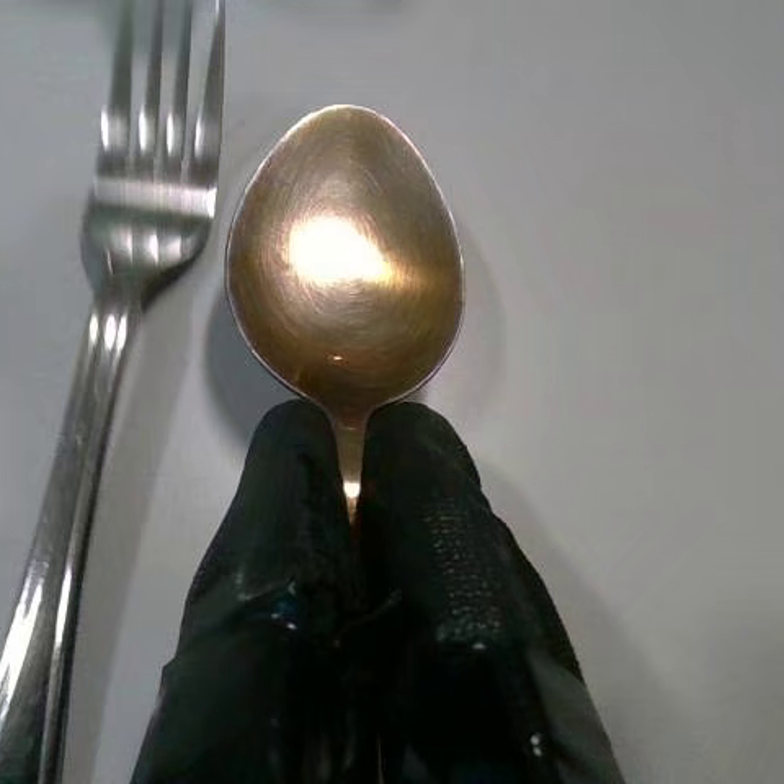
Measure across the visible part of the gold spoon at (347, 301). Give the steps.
Real span ≈ 4.2 cm
Endpoints: (258, 357), (457, 233)
Apparent span = sqrt((457 - 258)^2 + (357 - 233)^2) = 234 px
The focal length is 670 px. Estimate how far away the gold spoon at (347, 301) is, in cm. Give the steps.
Depth = focal length * real span / apparent span = 670 * 4.2 / 234 = 12.0 cm
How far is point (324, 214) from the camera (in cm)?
11.4
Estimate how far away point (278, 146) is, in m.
0.115
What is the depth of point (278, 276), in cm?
11.1
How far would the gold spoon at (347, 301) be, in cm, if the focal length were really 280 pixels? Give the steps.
Depth = focal length * real span / apparent span = 280 * 4.2 / 234 = 5.0 cm
